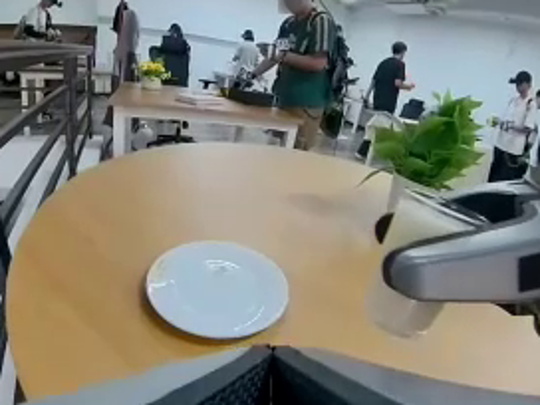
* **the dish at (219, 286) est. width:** 15.4 cm
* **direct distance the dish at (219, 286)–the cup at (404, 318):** 21.1 cm
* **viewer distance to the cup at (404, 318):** 15.5 cm
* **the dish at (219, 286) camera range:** 31.9 cm
